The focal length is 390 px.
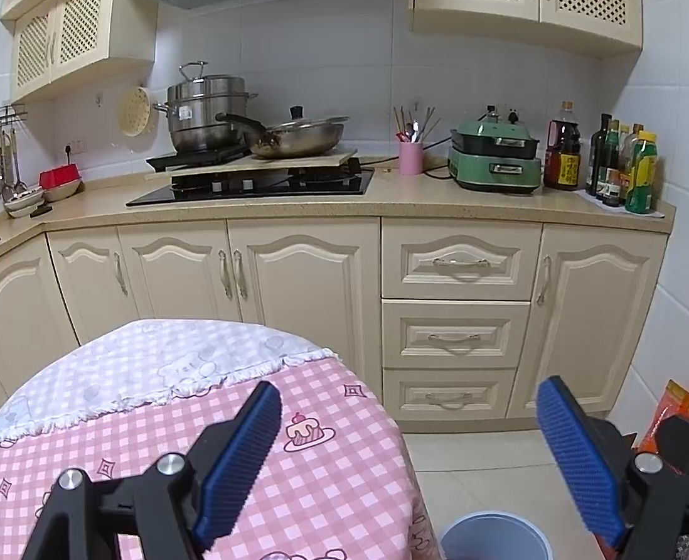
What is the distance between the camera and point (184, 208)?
98.2 cm

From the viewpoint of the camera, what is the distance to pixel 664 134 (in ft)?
2.524

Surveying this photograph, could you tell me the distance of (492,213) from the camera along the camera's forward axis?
0.869m

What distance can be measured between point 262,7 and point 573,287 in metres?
1.488

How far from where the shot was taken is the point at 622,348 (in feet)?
3.161

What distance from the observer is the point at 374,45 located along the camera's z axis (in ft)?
4.036

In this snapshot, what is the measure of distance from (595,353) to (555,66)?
1.057 m

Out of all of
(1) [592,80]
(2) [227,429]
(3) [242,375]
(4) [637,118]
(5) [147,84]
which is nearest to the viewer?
(2) [227,429]

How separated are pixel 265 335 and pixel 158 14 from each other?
1.609 metres

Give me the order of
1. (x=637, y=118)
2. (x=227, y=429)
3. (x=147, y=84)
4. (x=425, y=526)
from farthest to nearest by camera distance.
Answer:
(x=147, y=84) → (x=637, y=118) → (x=425, y=526) → (x=227, y=429)

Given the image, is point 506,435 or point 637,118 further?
point 506,435

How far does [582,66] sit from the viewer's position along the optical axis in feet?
3.644

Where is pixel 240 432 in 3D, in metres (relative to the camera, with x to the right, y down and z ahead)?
(-0.028, 0.039, 0.093)

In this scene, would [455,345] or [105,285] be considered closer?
[455,345]

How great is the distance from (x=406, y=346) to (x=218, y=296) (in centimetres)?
55.9

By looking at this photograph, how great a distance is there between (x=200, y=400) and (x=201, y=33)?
150.3cm

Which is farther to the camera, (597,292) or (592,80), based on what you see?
(592,80)

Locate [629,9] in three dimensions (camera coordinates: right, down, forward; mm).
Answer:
(854, -882, 744)

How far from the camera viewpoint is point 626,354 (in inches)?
38.19

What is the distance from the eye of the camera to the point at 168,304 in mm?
1128

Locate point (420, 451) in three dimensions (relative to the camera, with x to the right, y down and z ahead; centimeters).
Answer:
(23.4, 56.2, 115.8)

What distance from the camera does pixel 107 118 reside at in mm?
1481

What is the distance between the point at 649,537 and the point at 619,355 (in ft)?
4.089
